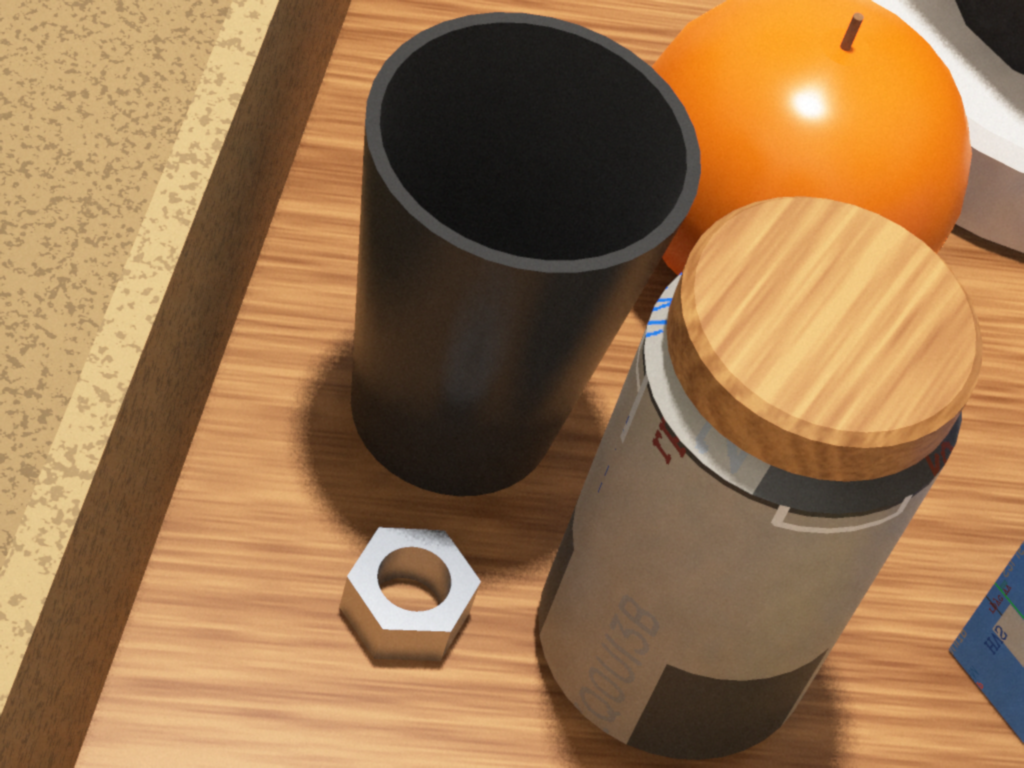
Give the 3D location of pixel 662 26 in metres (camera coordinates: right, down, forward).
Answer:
(0.041, -0.099, 0.650)

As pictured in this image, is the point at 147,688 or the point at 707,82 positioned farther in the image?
the point at 707,82

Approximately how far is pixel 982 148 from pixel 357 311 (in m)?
0.179

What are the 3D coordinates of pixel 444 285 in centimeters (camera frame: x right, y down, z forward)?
(-1.4, -2.0, 47.5)

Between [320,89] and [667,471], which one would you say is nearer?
[667,471]

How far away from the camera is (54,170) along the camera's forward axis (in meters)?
0.577

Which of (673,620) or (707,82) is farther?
(707,82)

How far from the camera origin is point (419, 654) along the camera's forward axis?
20.39 inches

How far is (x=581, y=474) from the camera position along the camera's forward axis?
558mm

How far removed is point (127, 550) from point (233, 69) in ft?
0.326

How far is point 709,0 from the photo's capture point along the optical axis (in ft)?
2.165

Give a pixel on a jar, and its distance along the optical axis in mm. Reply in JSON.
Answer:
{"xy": [756, 473], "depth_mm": 431}

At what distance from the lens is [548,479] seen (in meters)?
0.555

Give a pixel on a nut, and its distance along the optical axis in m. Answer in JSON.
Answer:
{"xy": [418, 564], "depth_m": 0.527}

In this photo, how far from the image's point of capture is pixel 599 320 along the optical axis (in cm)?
48.9

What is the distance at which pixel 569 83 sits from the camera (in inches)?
20.16

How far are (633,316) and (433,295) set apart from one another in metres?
0.118

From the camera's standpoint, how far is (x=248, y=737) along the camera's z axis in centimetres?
50.2
